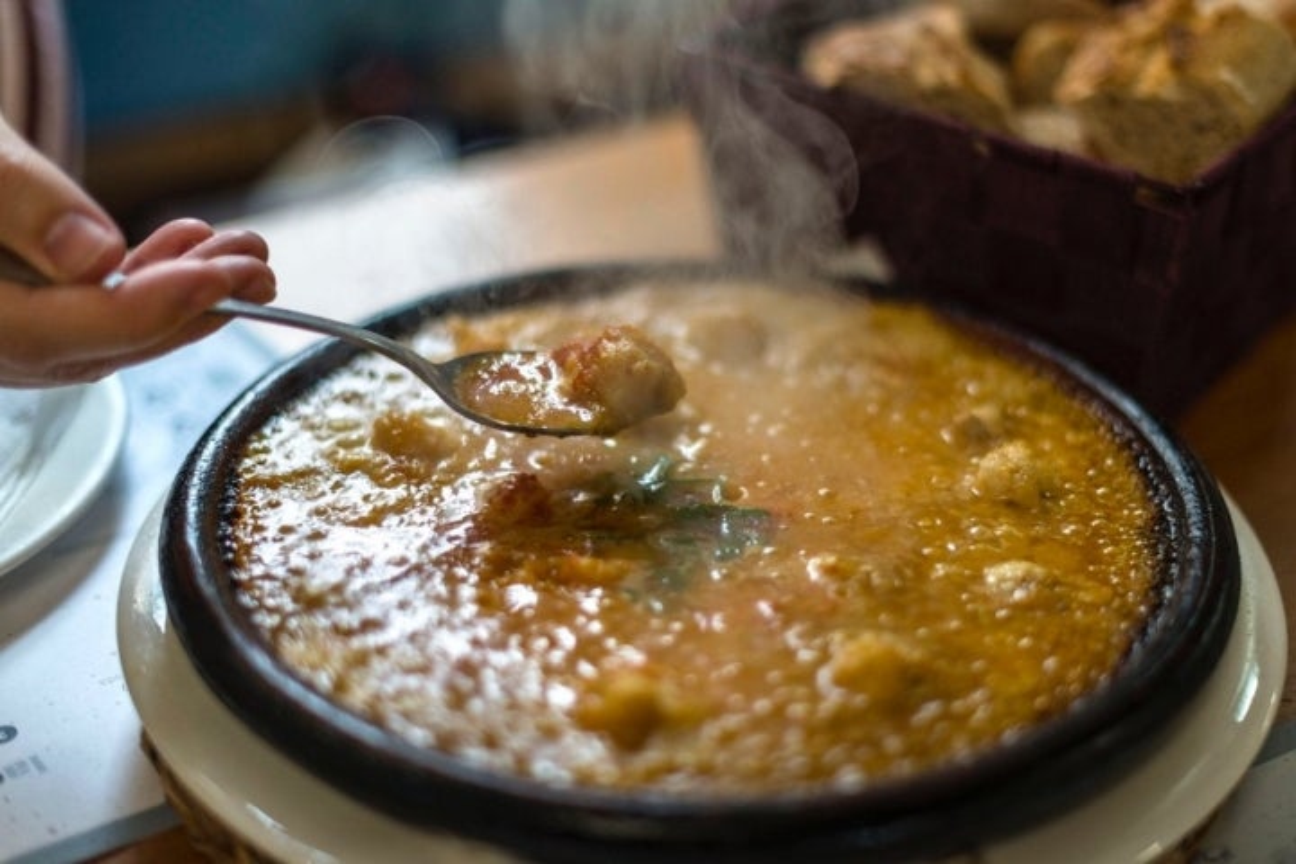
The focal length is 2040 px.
The spoon handle @ column 346, row 335 sits 51.0 cm from the camera.
The distance from the bubbling stew @ column 708, row 546 to the food on spoon @ column 578, row 384 is 5.7 cm.
The difference in camera distance, pixel column 411, row 276 minus the bubbling stew @ column 708, row 546, is 24.4 cm.
The spoon handle @ column 346, row 335 and the metal spoon @ column 458, row 375 are 3.5 cm apart.
A string stretched from pixel column 535, row 486 to pixel column 411, row 276 would measure 25.0 cm.
Looking through the camera, the food on spoon @ column 578, row 384 is about 52.0 cm away.
